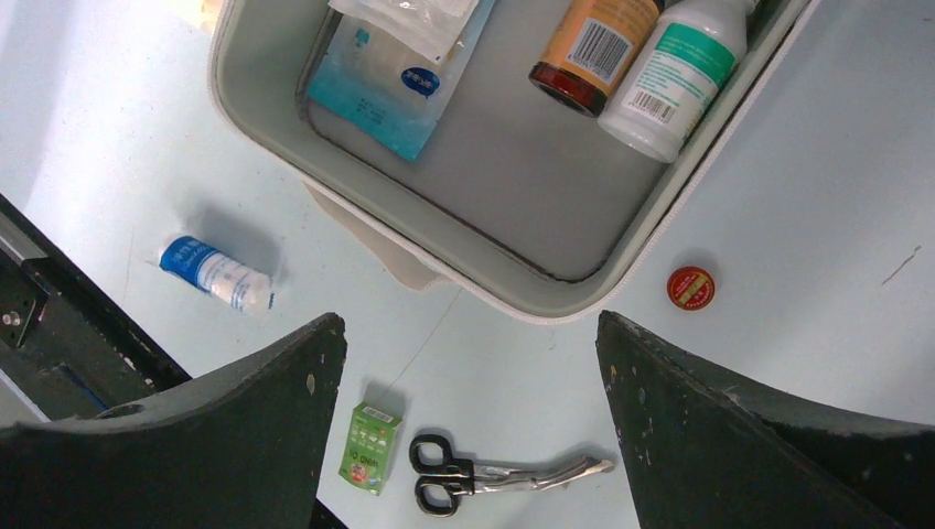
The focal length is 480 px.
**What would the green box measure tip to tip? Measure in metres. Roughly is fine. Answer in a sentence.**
I make the green box about 0.06 m.

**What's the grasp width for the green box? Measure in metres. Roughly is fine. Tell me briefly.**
roughly 0.03 m

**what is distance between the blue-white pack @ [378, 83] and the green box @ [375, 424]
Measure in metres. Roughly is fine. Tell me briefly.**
Approximately 0.24 m.

